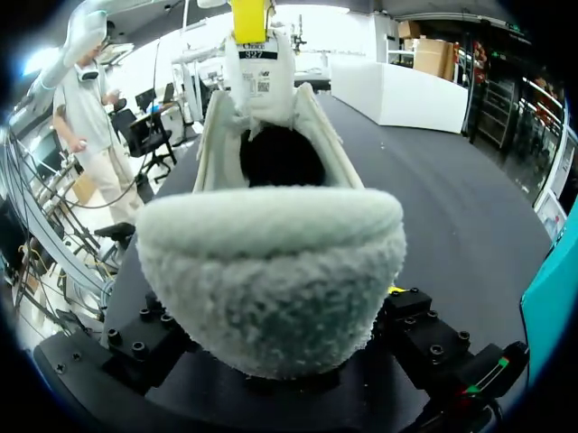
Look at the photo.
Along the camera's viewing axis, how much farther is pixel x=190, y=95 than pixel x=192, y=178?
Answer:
Roughly 133.4 centimetres
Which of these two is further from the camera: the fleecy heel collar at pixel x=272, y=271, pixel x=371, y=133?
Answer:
Pixel x=371, y=133
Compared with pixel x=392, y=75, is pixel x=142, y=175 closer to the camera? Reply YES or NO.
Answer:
NO
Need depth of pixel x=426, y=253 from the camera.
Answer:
Roughly 12.9 centimetres
